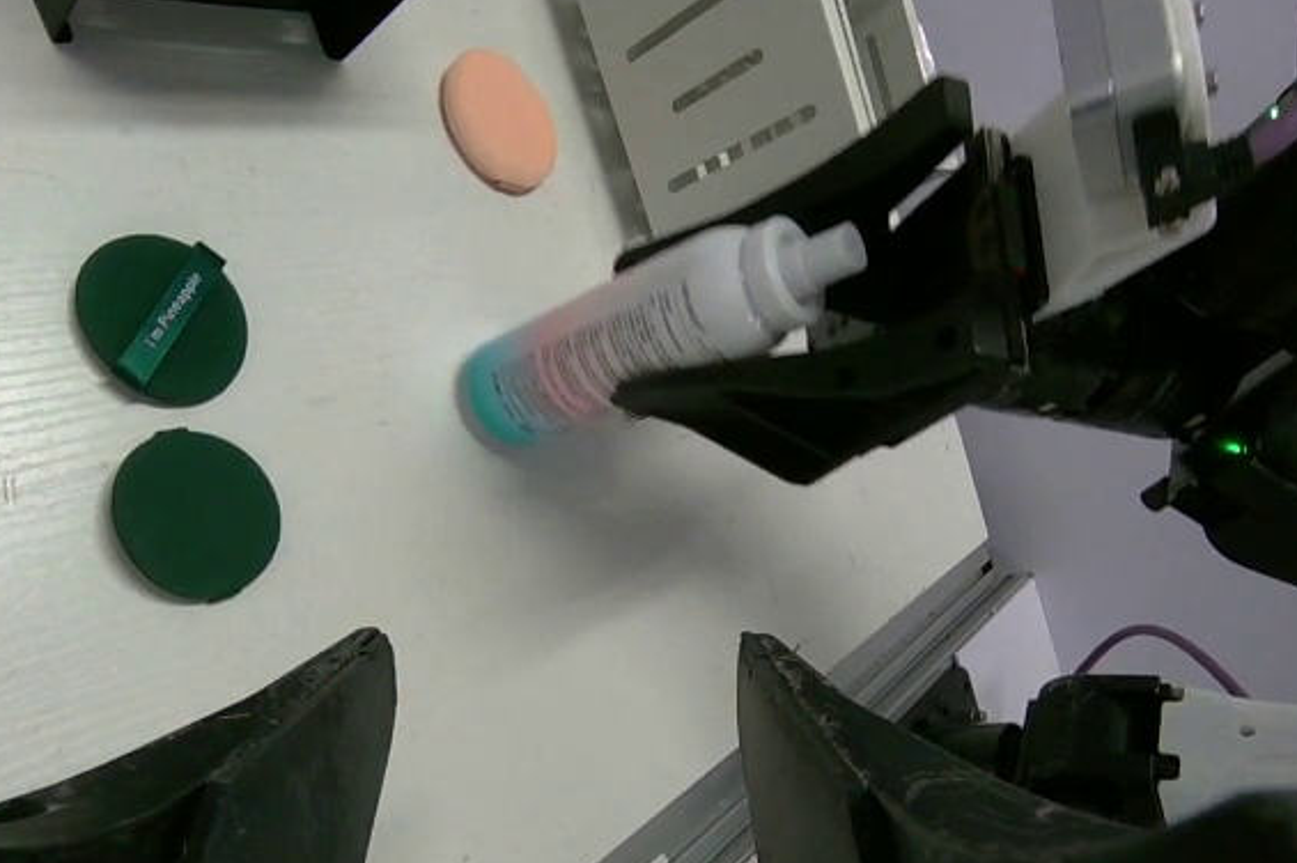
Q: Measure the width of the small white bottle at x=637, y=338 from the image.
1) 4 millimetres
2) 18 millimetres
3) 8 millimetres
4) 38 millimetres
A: 4
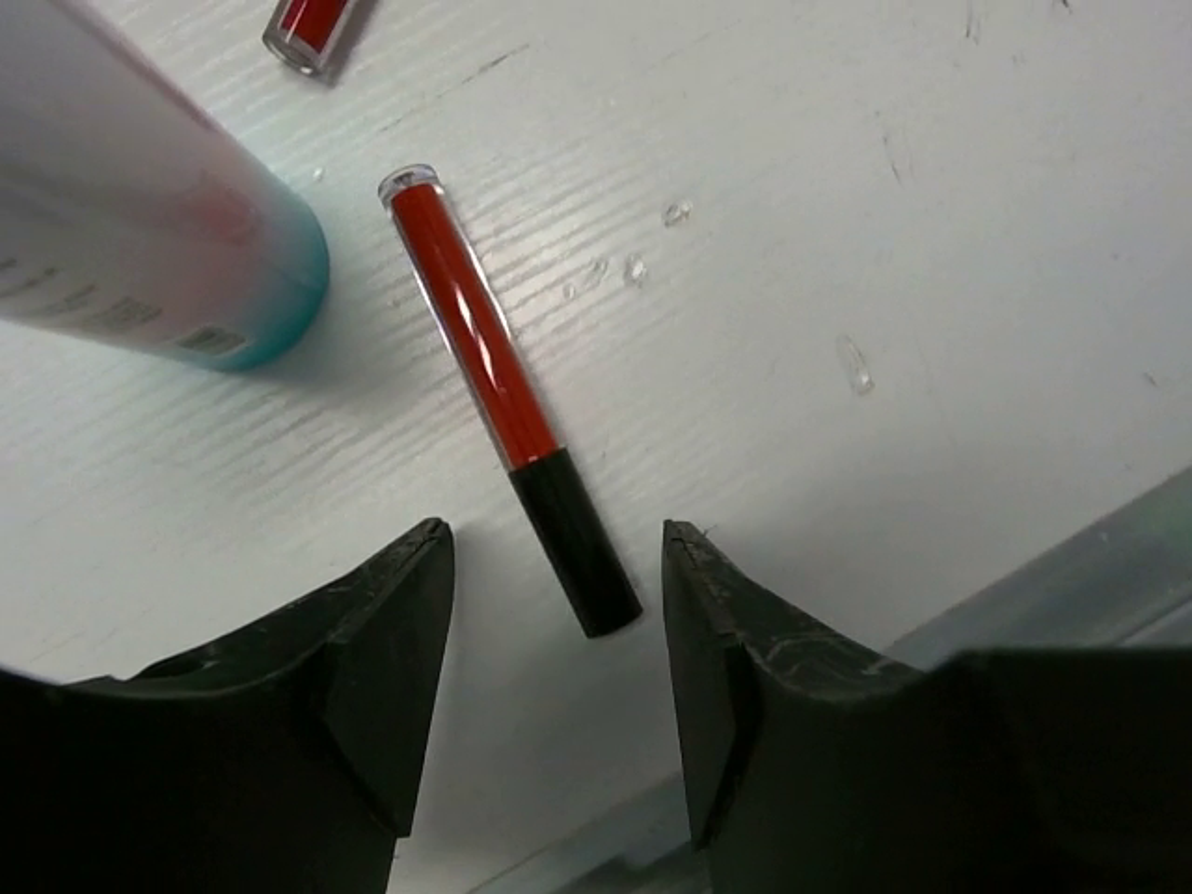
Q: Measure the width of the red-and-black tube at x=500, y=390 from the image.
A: 13 millimetres.
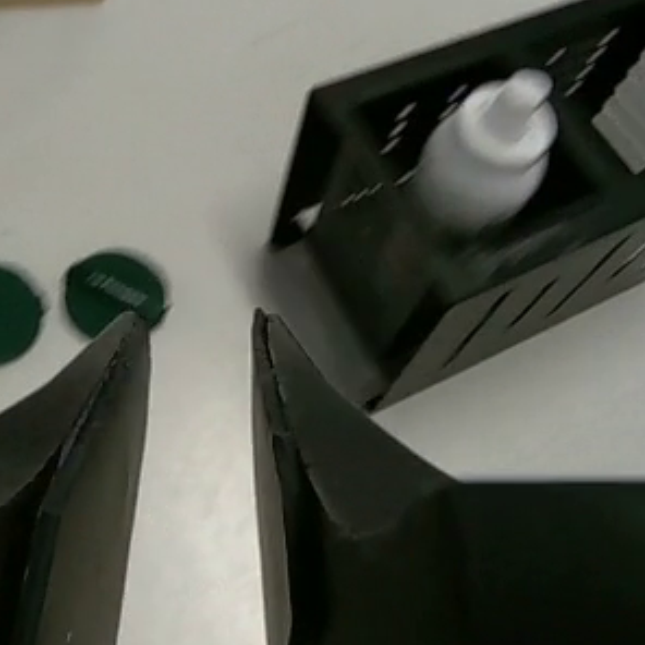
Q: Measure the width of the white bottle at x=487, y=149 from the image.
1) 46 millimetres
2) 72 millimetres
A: 1
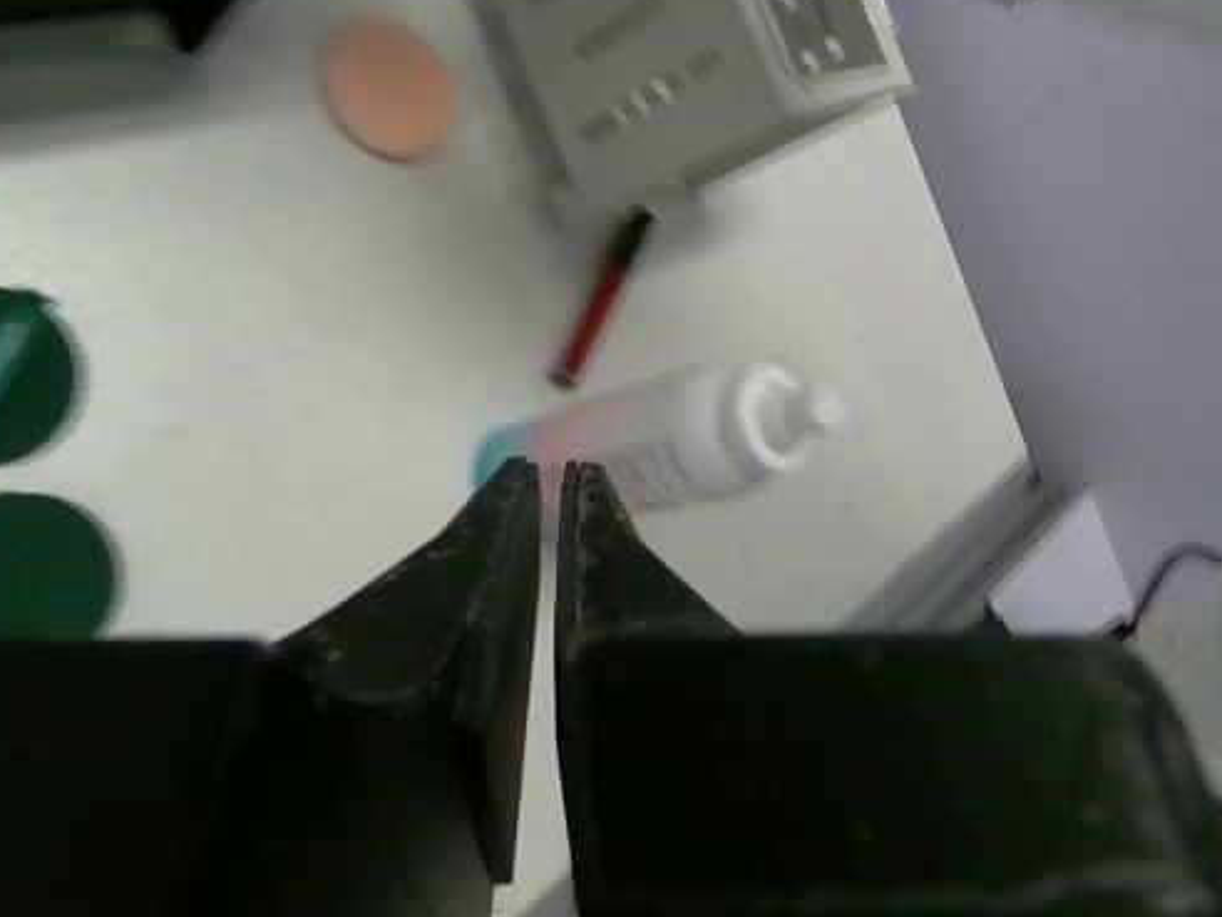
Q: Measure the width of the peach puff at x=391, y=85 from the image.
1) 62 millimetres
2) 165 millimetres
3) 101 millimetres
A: 1
